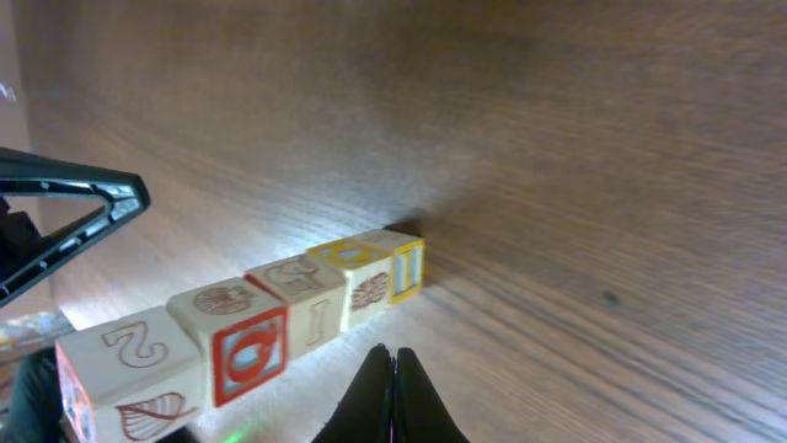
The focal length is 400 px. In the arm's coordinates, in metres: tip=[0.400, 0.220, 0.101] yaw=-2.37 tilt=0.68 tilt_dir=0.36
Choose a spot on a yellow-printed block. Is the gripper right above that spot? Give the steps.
Yellow-printed block: pixel (402, 245)
Spot straight below the gripper: (534, 264)
Error right in the image ≈ -0.060 m
Error up in the image ≈ 0.003 m
Image right, in the arm's axes = (cos(yaw), sin(yaw)) = (cos(-2.37), sin(-2.37)) = (-0.717, -0.697)
Image up, in the arm's axes = (-sin(yaw), cos(yaw)) = (0.697, -0.717)
Move = error right * image right + error up * image up = -0.060 * (-0.717, -0.697) + 0.003 * (0.697, -0.717) = (0.045, 0.040) m
Target = tip + move = (0.400, 0.220) + (0.045, 0.040) = (0.445, 0.260) m
Distance to move = sqrt(0.045^2 + 0.040^2) = 0.060 m
Lined up (within 0.02 m)? 0.060 >= 0.02, so no
